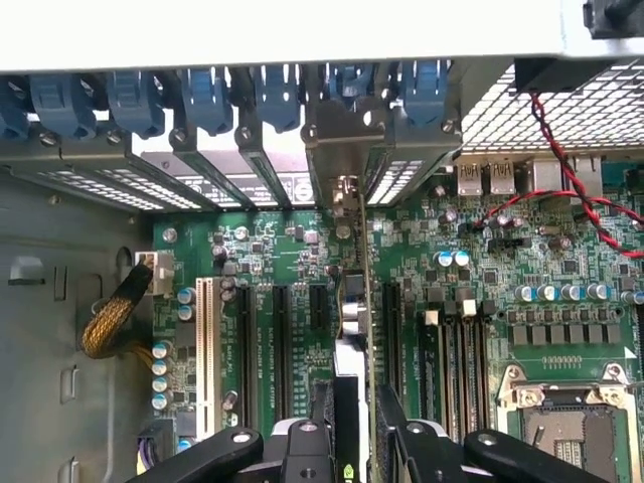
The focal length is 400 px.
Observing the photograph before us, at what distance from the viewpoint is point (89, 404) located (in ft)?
0.581

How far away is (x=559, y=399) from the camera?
0.217 m

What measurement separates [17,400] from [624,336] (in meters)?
0.289

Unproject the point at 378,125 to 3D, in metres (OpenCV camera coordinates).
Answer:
(0.017, -0.036, 0.119)

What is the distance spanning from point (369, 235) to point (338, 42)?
15.5 centimetres

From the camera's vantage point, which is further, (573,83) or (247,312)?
(247,312)

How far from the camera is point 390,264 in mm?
226

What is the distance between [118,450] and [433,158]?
203 millimetres

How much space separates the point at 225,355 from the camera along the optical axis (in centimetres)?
22.2

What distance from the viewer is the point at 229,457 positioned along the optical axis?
8.6cm

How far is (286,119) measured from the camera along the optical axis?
0.112 meters

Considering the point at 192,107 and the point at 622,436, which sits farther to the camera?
the point at 622,436

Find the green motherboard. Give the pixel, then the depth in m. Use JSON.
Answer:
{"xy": [483, 252], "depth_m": 0.225}

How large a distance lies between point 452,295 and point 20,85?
0.683 feet

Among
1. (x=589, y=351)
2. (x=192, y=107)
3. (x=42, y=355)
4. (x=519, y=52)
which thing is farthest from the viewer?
(x=589, y=351)

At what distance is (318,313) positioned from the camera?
221 millimetres

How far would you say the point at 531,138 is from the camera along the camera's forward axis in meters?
0.177

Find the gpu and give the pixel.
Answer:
[354, 301]

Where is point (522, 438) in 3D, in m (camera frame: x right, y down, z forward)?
(0.112, 0.106, 0.217)
